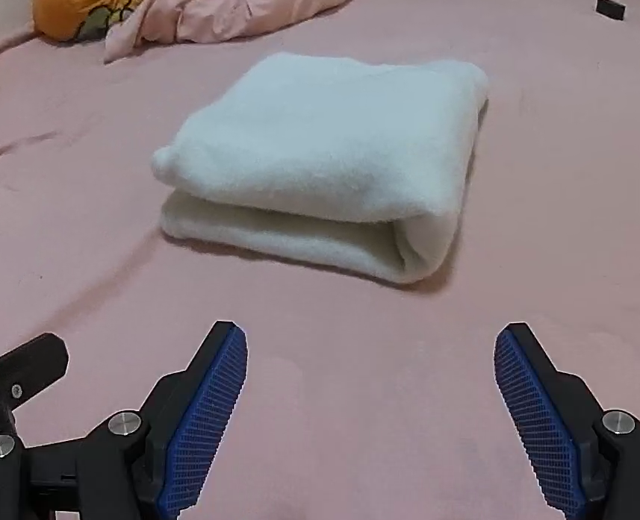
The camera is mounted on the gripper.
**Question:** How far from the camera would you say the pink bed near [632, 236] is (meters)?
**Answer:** The depth is 0.297 m.

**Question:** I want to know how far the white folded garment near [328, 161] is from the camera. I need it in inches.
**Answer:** Depth: 11.2 in.

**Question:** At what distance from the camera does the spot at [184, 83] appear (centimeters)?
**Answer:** Roughly 58.1 cm.

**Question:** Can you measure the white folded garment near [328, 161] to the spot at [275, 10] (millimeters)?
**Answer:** Roughly 539 mm.

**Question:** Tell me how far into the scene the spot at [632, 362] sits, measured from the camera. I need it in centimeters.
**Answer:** 22.2 cm from the camera.

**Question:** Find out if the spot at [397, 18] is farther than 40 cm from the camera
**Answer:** Yep.

